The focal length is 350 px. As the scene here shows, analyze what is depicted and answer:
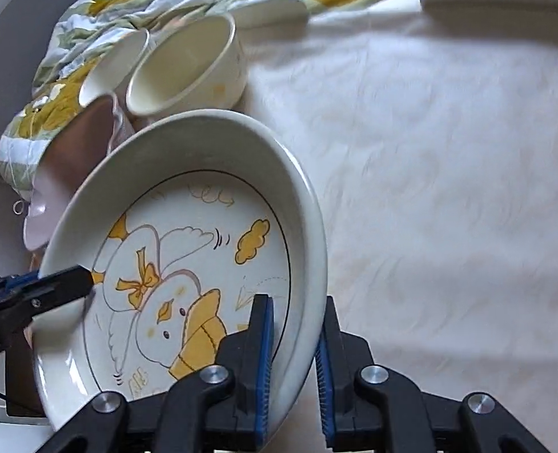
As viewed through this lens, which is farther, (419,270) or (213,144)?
(419,270)

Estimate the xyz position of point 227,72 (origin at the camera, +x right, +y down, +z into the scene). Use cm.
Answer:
(-4.1, -12.1, 25.5)

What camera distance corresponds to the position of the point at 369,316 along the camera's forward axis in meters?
0.191

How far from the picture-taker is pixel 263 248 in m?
0.146

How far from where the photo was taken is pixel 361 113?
241mm

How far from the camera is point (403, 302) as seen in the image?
0.185 m

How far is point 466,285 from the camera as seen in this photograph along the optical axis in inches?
6.78

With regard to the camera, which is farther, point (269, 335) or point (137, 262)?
point (137, 262)

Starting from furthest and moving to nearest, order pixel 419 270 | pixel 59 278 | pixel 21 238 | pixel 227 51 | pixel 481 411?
1. pixel 21 238
2. pixel 227 51
3. pixel 419 270
4. pixel 59 278
5. pixel 481 411

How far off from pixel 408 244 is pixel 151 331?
14.8 centimetres

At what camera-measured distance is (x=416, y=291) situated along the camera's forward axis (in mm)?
184

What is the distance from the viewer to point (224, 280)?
150mm

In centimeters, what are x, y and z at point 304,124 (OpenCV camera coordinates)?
(1.9, -7.8, 26.0)

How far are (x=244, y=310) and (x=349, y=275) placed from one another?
0.085 meters

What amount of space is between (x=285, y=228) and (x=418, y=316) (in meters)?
0.096

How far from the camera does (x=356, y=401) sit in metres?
0.073

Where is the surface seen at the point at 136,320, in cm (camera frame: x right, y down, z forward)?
(-7.2, 4.7, 16.2)

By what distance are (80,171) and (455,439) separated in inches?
16.94

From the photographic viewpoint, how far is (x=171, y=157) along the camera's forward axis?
0.177 meters

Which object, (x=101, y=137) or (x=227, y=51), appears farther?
(x=101, y=137)

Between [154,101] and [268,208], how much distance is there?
0.219 meters

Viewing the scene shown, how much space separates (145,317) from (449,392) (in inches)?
6.40

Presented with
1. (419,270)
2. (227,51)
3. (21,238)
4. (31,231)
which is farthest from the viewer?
(21,238)
